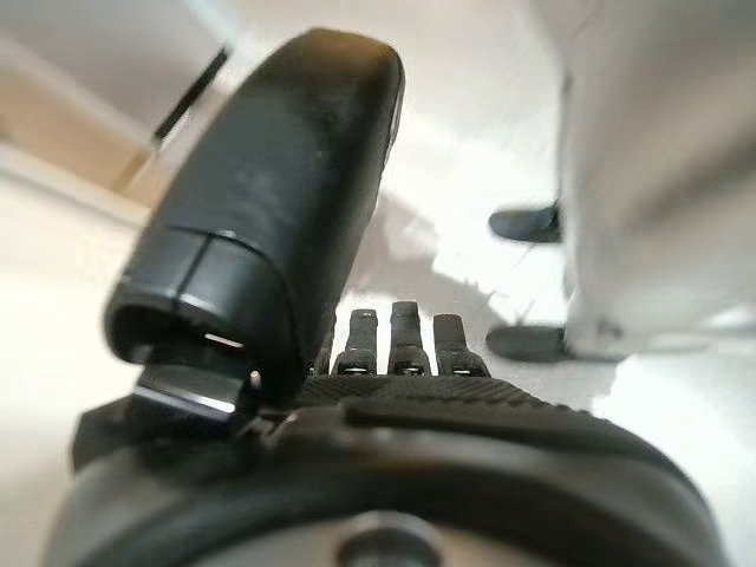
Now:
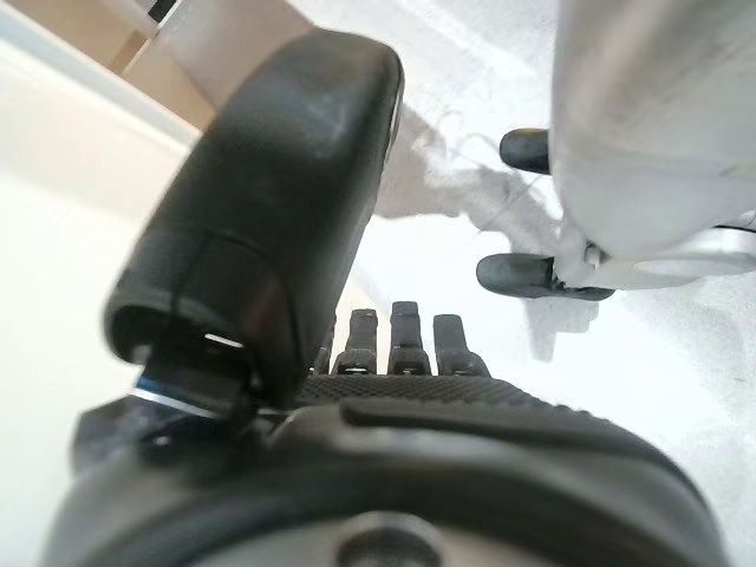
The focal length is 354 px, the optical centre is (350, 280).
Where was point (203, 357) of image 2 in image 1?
on the gripper
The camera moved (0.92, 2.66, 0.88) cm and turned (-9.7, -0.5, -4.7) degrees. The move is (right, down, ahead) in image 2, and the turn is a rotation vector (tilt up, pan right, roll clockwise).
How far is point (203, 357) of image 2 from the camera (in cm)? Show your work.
Same point in image 1: it moves with the camera, so can't triangulate
Depth by eye ~ 5.4 cm
